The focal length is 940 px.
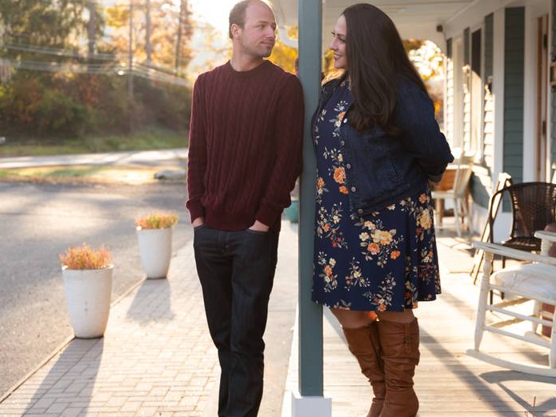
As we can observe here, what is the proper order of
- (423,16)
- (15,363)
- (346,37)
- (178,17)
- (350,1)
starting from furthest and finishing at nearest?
1. (178,17)
2. (423,16)
3. (350,1)
4. (15,363)
5. (346,37)

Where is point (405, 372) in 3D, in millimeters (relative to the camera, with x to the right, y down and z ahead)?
(485, 625, 3614)

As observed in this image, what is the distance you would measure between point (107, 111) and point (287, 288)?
114 feet

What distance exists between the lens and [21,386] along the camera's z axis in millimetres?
5501

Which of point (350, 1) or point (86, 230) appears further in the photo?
point (86, 230)

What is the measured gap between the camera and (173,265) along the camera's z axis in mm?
10200

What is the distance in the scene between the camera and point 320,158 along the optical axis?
11.8 feet

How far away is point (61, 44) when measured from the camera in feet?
145

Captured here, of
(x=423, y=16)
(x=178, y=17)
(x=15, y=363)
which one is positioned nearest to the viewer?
(x=15, y=363)

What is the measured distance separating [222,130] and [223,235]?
0.39 meters

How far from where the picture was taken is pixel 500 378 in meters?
4.64

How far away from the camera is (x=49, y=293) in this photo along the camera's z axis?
28.5ft

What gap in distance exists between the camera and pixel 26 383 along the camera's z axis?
18.3 ft

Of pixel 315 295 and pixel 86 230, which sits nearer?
pixel 315 295

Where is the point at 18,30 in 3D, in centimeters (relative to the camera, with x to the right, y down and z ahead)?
(-1223, -841, 4441)

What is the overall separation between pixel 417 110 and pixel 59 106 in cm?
3685

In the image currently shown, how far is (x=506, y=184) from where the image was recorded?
7.59 meters

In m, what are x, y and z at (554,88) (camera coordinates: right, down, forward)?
(2.26, -0.98, 7.74)

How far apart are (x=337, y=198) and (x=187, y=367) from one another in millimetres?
2748

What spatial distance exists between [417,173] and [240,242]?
70cm

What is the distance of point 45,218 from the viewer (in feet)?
48.3

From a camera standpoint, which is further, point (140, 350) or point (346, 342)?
point (140, 350)

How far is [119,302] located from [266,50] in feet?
16.7
